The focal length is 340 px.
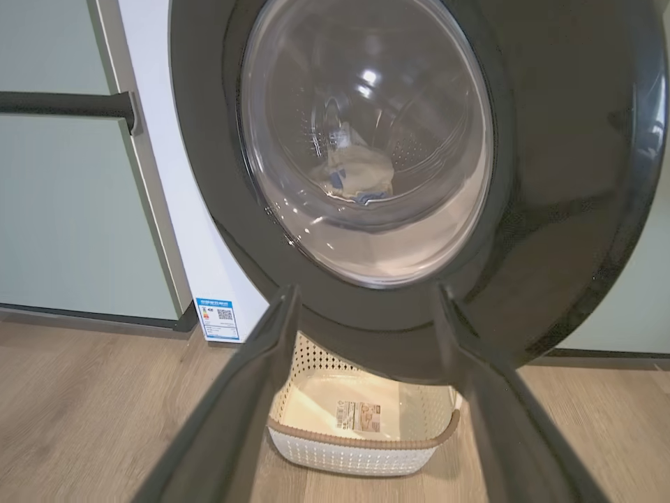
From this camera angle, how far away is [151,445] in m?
0.605

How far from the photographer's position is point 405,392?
65.4 centimetres

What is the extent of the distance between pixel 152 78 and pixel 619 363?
1.026 m

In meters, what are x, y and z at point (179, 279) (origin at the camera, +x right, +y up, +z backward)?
(-0.282, -0.050, -0.646)

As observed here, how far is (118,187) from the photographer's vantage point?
0.538m

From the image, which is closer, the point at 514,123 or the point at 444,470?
the point at 514,123

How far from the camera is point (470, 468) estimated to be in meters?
0.543

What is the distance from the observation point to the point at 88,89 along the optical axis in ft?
1.493

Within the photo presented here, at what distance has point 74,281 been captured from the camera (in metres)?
0.676

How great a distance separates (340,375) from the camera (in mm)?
686

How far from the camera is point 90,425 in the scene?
0.639m

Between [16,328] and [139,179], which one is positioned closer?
[139,179]

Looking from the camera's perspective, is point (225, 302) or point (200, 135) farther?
point (225, 302)

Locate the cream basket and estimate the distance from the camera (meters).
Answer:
(356, 457), 0.465 meters

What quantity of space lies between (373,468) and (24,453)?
0.596 m

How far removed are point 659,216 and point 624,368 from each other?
43.8cm

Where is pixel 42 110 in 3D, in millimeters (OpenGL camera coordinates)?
(-406, 195, -485)

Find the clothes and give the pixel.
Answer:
(358,175)

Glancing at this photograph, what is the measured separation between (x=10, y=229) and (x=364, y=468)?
71.1 centimetres
